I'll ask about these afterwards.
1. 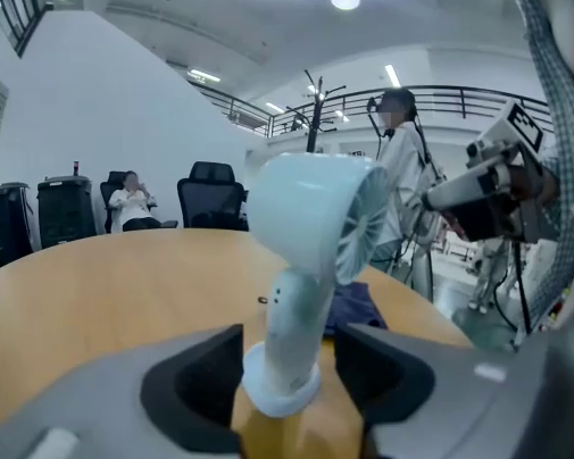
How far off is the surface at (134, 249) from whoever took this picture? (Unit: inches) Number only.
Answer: 14.4
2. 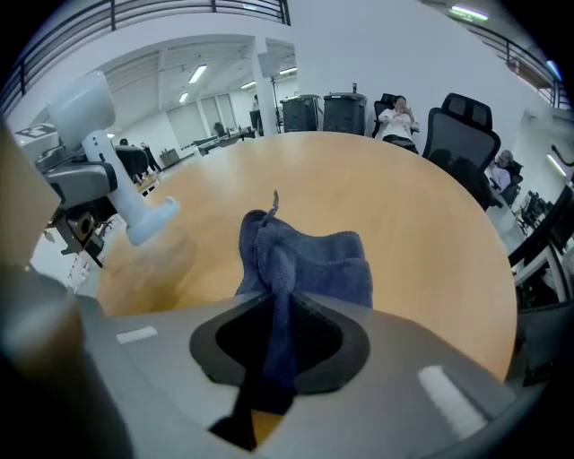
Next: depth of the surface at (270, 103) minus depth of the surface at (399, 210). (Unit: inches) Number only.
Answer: 66.4
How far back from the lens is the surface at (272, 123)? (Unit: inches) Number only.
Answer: 81.6
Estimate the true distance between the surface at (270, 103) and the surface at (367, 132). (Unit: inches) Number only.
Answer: 66.2
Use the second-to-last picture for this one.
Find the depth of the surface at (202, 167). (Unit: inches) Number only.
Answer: 46.1
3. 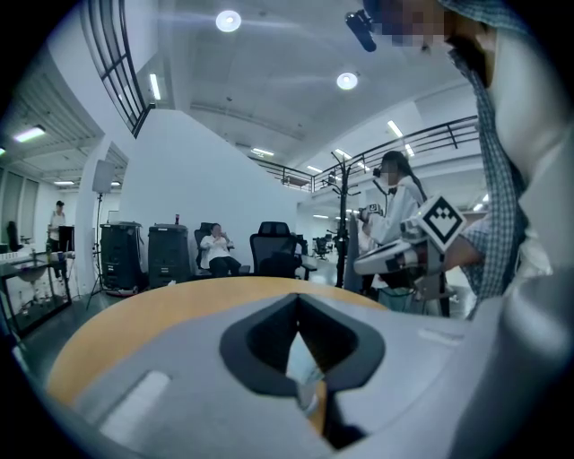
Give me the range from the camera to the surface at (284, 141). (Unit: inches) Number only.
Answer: 215.7
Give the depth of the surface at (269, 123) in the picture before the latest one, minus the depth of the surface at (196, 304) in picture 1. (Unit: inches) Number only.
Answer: 72.8
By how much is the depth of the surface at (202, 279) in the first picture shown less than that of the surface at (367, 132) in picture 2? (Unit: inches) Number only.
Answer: 55.0
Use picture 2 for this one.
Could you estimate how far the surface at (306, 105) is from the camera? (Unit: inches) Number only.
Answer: 64.2
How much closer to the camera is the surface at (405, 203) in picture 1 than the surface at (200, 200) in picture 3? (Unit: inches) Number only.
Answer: 58.1
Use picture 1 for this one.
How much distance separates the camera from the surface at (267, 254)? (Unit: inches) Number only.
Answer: 18.5
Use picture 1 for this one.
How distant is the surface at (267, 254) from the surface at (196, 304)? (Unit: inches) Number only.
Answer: 10.6
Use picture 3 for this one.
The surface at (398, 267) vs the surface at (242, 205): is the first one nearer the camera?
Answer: Yes
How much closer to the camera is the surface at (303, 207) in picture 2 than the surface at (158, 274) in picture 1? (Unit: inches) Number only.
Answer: 3.4
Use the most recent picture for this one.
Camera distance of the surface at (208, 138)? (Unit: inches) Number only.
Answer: 85.1
